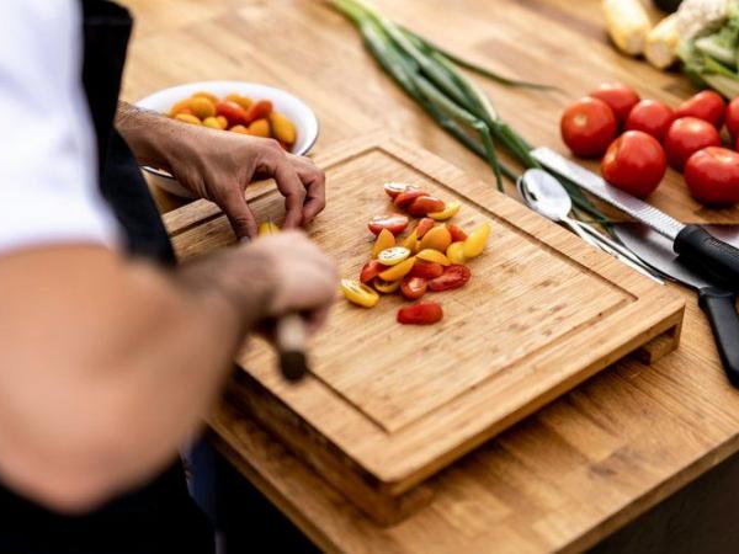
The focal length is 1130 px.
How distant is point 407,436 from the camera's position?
1070 millimetres

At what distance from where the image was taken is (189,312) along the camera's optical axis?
709 mm

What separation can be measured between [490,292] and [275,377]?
275 mm

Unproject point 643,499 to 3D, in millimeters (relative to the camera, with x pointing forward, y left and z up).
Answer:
(1103, -269, -218)

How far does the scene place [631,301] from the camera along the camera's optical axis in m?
1.26

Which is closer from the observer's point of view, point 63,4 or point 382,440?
point 63,4

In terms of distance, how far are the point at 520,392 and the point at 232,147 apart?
475mm

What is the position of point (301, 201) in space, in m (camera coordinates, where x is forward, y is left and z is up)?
(1.37, 0.08, 0.09)

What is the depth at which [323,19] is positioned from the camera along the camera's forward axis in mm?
2105

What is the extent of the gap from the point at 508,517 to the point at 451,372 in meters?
0.16

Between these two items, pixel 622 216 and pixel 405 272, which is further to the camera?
pixel 622 216

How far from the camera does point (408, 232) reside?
1.37 metres

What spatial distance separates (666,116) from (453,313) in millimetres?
639

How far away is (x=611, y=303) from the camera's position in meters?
1.25

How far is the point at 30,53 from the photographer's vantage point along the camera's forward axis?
696 mm

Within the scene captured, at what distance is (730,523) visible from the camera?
1.40 meters

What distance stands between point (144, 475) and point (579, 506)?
1.69 feet

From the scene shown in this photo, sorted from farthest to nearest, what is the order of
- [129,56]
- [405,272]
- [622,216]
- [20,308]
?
[129,56] → [622,216] → [405,272] → [20,308]

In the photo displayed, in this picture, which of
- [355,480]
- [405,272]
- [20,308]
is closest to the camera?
[20,308]

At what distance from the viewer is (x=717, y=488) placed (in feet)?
4.32

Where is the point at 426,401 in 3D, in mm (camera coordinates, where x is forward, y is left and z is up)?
(1103, -56, -122)

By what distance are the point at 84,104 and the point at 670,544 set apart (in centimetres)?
83
